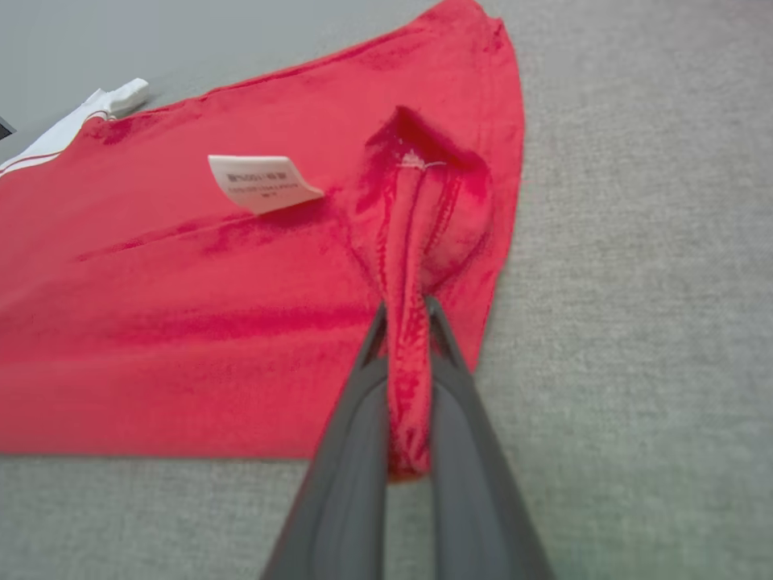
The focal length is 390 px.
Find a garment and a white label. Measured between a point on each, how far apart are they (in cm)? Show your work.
Garment: at (142, 306), depth ≈ 14.5 cm
White label: at (260, 182), depth ≈ 14.0 cm
Difference in the image plane ≈ 6.5 cm
Depth difference = 14.5 - 14.0 = 0.5 cm
Distance = √(difference in the image plane² + depth difference²) = √(6.5² + 0.5²) = 6.5 cm
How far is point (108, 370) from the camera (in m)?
0.136
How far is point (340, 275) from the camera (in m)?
0.128
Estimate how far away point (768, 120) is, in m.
0.123
